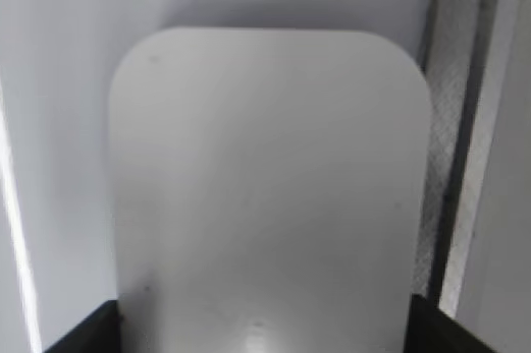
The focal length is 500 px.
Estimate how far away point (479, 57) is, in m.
0.119
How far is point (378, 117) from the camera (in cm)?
9.1
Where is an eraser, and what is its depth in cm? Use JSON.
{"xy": [264, 254], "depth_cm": 9.9}
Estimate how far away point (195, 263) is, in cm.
10.0
